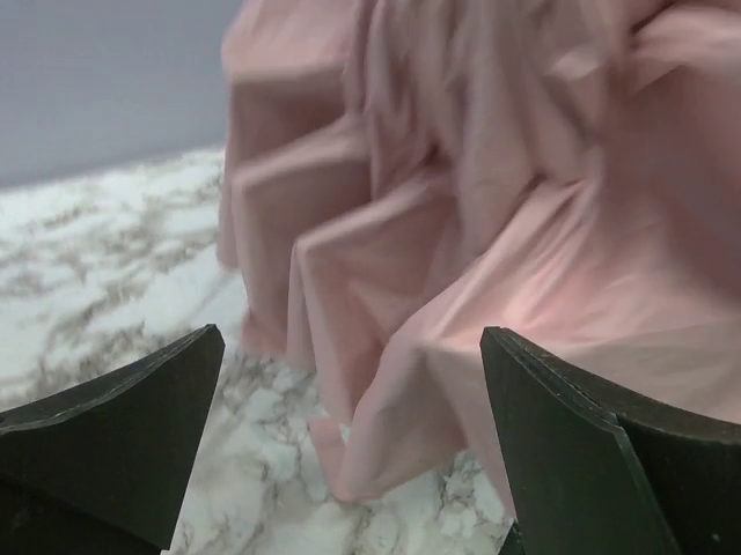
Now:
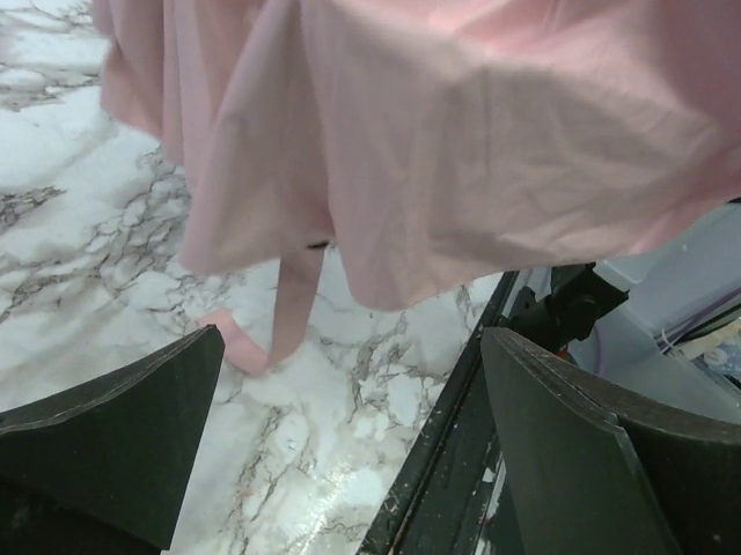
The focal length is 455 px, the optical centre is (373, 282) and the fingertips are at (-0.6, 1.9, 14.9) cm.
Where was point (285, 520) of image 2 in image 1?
out of view
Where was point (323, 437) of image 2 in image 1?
[412, 534]
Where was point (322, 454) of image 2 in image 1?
[412, 551]
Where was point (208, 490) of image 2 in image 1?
out of view
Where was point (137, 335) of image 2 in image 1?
[250, 445]
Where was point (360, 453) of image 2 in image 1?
[449, 550]
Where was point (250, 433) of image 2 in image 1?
[345, 531]
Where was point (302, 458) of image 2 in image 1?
[393, 554]
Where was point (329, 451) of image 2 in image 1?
[418, 548]
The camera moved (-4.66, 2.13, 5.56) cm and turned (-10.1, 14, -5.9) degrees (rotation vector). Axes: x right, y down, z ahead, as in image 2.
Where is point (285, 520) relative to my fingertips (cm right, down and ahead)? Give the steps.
Same point in image 1: out of view, so can't triangulate
Depth ≈ 32.1 cm
Right of the camera ≈ -6.3 cm
Down from the camera ≈ 17.0 cm
From the fingertips = (right, down, depth) - fingertips = (-6.3, 17.0, 32.1) - (-0.6, 1.9, 14.9) = (-5.7, 15.1, 17.2) cm
Between the fingers? no
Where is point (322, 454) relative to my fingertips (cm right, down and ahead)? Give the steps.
Same point in image 1: (412, 551)
Lens distortion: small
Corrected for the turn = (412, 551) rotated by (10.1, -14, 5.9) degrees = (279, 452)
Parallax in x = 279 - 322 = -43 px
Pixels from centre = 279 - 373 = -94 px
Depth = (focal length * move right - pixels from centre * move ahead) / parallax = (455 * (-4.66) - (-94) * 5.56) / (-43) = (-2120.3 - (-522.64)) / (-43) = -1597.66 / (-43) = 37.2 cm
Right of the camera = (x - centre x) * depth / focal length = (322 - 373) * 37.2 / 455 = -4.2 cm
Down from the camera = (y - centre y) * depth / focal length = (454 - 282) * 37.2 / 455 = 14.1 cm
From the fingertips = (right, down, depth) - fingertips = (-4.2, 14.1, 37.2) - (-0.6, 1.9, 14.9) = (-3.6, 12.2, 22.3) cm
Between the fingers? no
